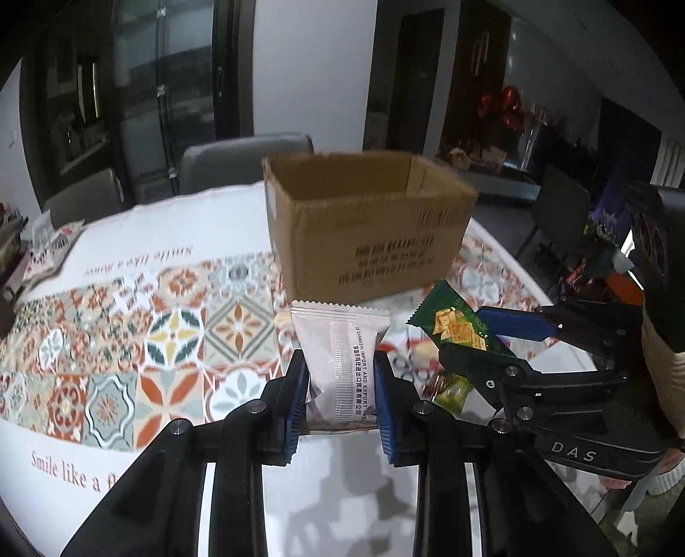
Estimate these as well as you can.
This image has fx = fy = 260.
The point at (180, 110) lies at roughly nine hundred sixty-one millimetres from the camera.
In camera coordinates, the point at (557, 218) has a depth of one thousand sixty-three millimetres.
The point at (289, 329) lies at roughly three hundred seven millimetres from the camera.
